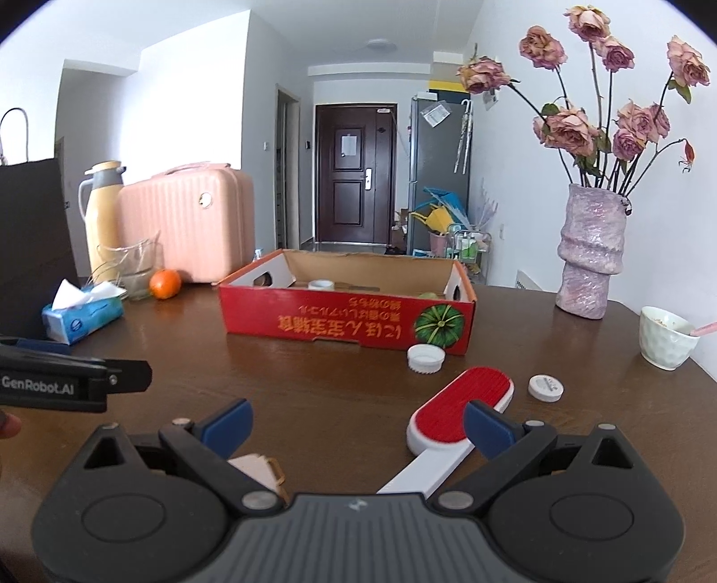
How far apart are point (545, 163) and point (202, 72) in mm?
2915

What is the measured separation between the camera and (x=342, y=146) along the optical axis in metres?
4.490

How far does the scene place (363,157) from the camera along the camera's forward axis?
451.0 cm

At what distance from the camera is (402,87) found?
406.0 cm

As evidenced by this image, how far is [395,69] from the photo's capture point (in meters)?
3.803

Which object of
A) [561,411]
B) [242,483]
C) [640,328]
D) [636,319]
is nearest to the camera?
[242,483]

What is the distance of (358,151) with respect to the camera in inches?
176.60

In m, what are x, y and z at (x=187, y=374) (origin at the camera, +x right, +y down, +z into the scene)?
(-0.193, 0.089, 0.333)

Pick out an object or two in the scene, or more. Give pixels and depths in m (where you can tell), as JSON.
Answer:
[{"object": "red cardboard box", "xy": [349, 314], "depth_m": 0.391}, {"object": "small white round lid", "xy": [545, 387], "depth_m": 0.305}, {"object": "red-and-white lint brush", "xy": [461, 411]}, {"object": "white bottle cap", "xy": [425, 357], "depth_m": 0.355}]

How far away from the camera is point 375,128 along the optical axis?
4348mm

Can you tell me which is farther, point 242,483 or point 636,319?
point 636,319

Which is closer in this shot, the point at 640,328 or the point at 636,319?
the point at 640,328

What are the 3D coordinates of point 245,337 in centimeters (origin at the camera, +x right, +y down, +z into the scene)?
(-14.9, 5.9, 42.2)

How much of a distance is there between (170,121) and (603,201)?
11.046ft

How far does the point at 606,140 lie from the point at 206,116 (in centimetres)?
303.7

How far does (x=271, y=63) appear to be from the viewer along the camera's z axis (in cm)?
283.5

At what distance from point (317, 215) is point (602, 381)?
4784 millimetres

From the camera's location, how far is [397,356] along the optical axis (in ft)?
1.269
